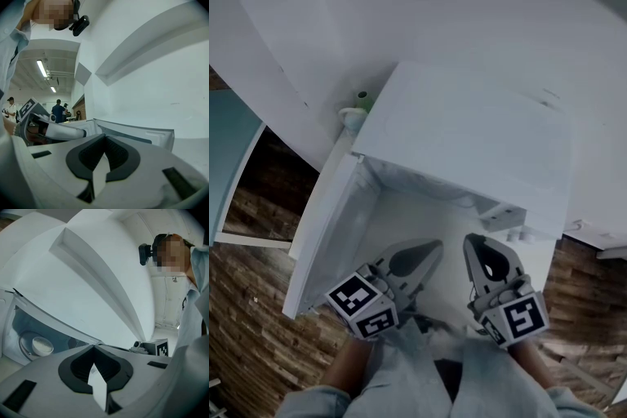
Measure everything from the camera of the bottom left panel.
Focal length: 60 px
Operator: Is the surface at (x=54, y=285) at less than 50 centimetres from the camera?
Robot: yes
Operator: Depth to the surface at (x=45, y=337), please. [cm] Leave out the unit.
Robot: 26.0
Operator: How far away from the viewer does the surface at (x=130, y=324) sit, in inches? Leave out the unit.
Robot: 43.2
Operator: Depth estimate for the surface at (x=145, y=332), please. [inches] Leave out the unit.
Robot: 55.0
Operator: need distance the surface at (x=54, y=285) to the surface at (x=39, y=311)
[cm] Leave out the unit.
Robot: 32.0
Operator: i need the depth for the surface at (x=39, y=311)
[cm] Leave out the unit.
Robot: 10.3
